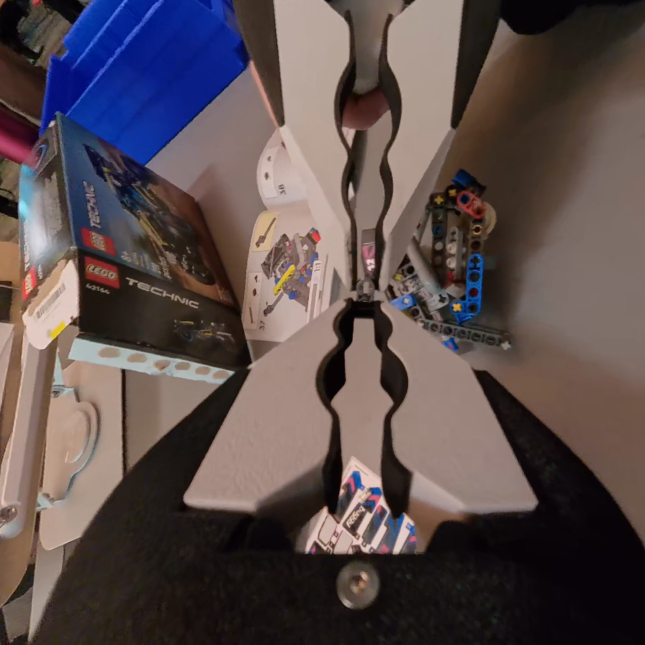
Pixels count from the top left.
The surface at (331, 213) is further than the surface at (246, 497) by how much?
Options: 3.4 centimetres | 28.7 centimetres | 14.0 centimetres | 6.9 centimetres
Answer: 6.9 centimetres
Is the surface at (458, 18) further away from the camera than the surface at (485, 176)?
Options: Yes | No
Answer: No
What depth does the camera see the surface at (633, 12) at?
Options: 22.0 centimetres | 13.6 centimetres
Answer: 22.0 centimetres
